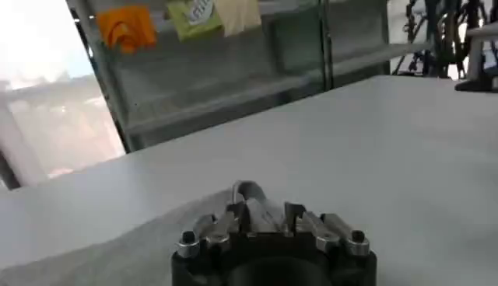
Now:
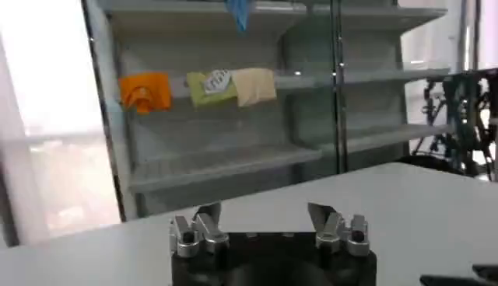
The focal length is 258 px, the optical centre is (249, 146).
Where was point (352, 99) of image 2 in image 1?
[335, 21]
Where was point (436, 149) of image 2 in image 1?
[414, 68]
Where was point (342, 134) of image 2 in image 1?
[328, 58]
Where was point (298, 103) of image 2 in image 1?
[282, 30]
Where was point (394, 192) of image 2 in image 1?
[380, 98]
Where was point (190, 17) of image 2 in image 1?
out of view
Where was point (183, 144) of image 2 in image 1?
[171, 84]
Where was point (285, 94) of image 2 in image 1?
[268, 21]
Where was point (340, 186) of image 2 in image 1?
[332, 99]
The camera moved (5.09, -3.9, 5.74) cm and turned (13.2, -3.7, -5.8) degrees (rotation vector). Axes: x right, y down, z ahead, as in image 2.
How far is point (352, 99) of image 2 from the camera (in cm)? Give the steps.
In image 1: (335, 21)
Lens distortion: small
Without the rotation = (335, 21) rotated by (-13.2, 3.7, 5.8) degrees = (355, 95)
Disparity in y = 95 - 99 = -4 px, too small to triangulate
Depth by eye ≈ 175.1 cm
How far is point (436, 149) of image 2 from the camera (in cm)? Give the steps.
In image 1: (414, 68)
Lens distortion: small
Without the rotation = (414, 68) rotated by (-13.2, 3.7, 5.8) degrees = (436, 145)
Disparity in y = 145 - 149 = -4 px, too small to triangulate
Depth by eye ≈ 176.0 cm
